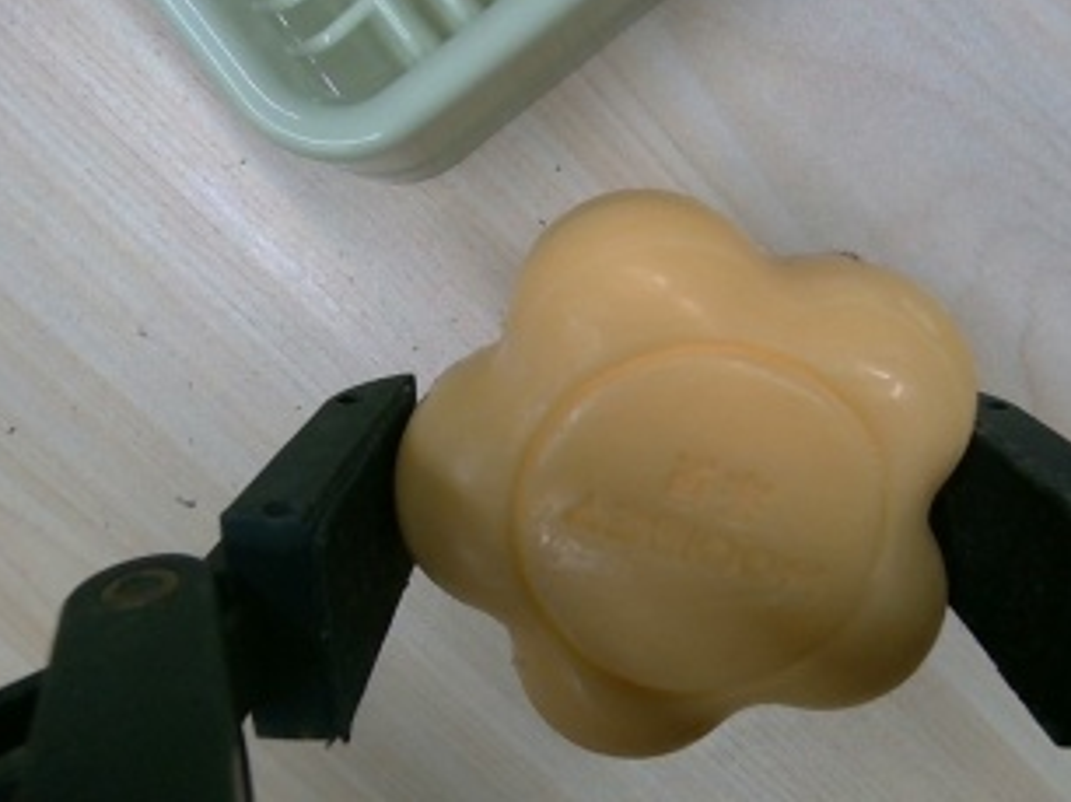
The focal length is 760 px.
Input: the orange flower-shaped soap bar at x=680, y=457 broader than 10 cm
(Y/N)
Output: N
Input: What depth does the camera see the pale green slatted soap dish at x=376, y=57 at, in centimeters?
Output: 13.3
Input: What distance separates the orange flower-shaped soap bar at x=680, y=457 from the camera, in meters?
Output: 0.071
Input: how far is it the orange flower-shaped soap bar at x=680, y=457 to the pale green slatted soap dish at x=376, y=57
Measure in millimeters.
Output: 100
